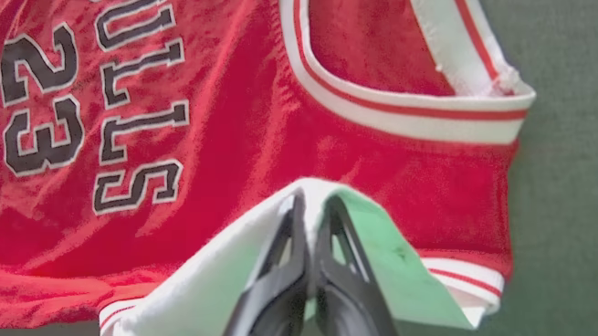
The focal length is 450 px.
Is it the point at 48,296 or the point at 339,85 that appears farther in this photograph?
the point at 48,296

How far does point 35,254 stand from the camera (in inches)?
11.05

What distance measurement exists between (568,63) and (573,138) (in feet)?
0.088

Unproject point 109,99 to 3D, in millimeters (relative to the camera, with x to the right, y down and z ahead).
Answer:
(-106, -39, 252)

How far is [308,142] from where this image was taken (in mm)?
194

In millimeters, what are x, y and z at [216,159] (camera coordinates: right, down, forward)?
(-39, -4, 216)

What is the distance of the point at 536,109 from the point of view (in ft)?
0.529

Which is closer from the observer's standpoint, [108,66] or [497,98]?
[497,98]

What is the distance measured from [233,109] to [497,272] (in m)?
0.129

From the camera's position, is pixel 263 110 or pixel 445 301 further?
pixel 263 110

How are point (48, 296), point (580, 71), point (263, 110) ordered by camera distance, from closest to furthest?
point (580, 71) < point (263, 110) < point (48, 296)

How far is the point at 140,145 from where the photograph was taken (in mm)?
240

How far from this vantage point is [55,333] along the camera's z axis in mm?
281

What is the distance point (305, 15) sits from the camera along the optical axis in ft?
0.629

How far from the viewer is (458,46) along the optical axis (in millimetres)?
167

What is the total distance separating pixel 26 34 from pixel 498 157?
293 millimetres

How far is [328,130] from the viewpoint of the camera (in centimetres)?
18.9

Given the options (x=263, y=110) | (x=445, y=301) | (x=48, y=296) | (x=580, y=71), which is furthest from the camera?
(x=48, y=296)

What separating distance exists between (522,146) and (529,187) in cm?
1.5

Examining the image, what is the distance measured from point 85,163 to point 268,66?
13.0 cm

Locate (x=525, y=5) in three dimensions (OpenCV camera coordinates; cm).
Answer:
(8.4, -6.0, 16.3)

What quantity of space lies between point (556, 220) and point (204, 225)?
14.9cm

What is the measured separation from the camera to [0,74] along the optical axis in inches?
11.86
